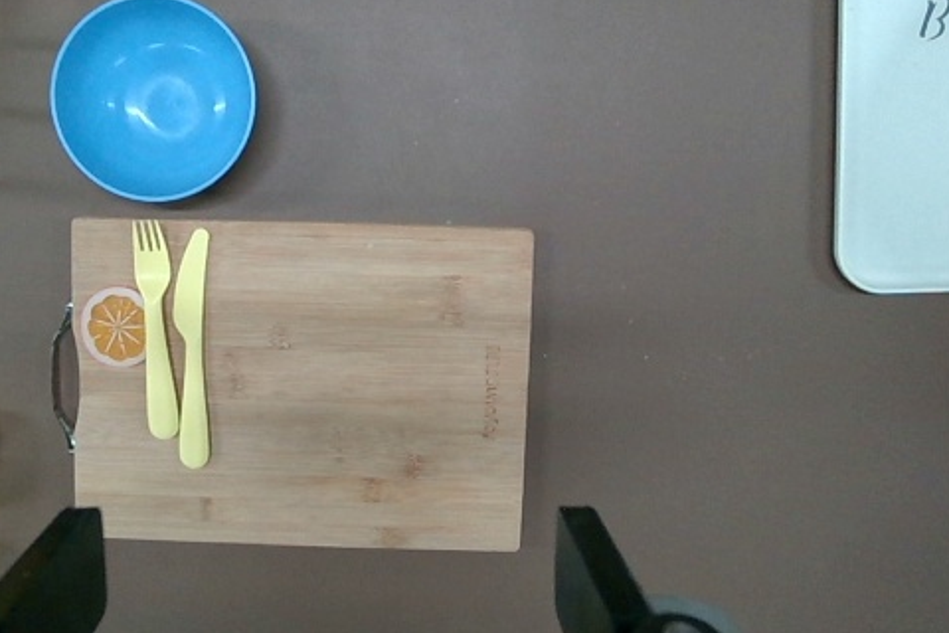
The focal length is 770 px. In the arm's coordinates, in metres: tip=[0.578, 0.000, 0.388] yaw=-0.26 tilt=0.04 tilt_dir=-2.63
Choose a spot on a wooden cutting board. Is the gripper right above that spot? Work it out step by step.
Wooden cutting board: at (366, 345)
Spot straight below the gripper: (381, 258)
Error right in the picture ≈ -0.011 m
Error up in the picture ≈ -0.062 m
Picture right, in the arm's axes = (cos(yaw), sin(yaw)) = (cos(-0.26), sin(-0.26)) = (0.966, -0.257)
Picture up, in the arm's axes = (-sin(yaw), cos(yaw)) = (0.257, 0.966)
Move = error right · picture right + error up · picture up = -0.011 · (0.966, -0.257) + (-0.062) · (0.257, 0.966) = (-0.027, -0.057) m
Goal = tip + move = (0.578, 0.000) + (-0.027, -0.057) = (0.551, -0.057) m
Distance to move = √((-0.027)² + (-0.057)²) = 0.063 m
Lined up (within 0.02 m)? 0.063 ≥ 0.02, so no
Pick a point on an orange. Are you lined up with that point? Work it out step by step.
Orange: at (111, 323)
Spot straight below the gripper: (381, 258)
Error right in the picture ≈ -0.195 m
Error up in the picture ≈ -0.042 m
Picture right, in the arm's axes = (cos(yaw), sin(yaw)) = (cos(-0.26), sin(-0.26)) = (0.966, -0.257)
Picture up, in the arm's axes = (-sin(yaw), cos(yaw)) = (0.257, 0.966)
Move = error right · picture right + error up · picture up = -0.195 · (0.966, -0.257) + (-0.042) · (0.257, 0.966) = (-0.199, 0.010) m
Goal = tip + move = (0.578, 0.000) + (-0.199, 0.010) = (0.379, 0.010) m
Distance to move = √((-0.199)² + 0.010²) = 0.199 m
Lined up (within 0.02 m)? 0.199 ≥ 0.02, so no
